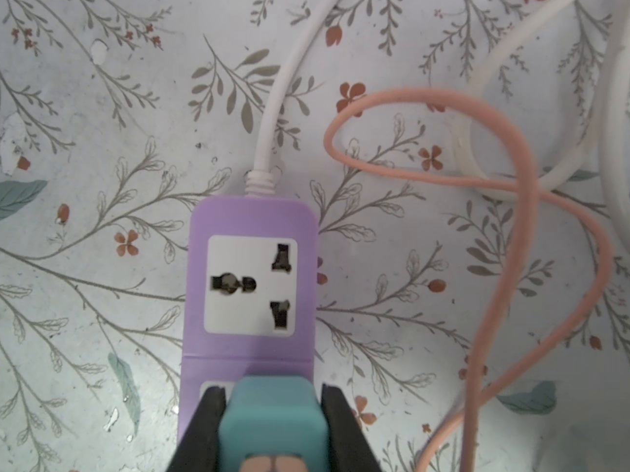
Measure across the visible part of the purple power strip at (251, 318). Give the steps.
Real size ≈ 4.6 cm
Edges: (185, 315), (314, 321)
Size in the image = √((314 − 185)² + (321 − 315)²) = 129 px
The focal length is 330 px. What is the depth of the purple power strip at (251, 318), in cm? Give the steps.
Distance from the camera = focal length × real size ÷ size in the image = 330 × 4.6 ÷ 129 = 11.8 cm
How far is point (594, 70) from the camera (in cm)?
15.8
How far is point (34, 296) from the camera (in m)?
0.152
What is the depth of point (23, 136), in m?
0.157
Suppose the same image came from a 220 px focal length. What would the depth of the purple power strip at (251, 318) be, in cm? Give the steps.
Distance from the camera = focal length × real size ÷ size in the image = 220 × 4.6 ÷ 129 = 7.8 cm
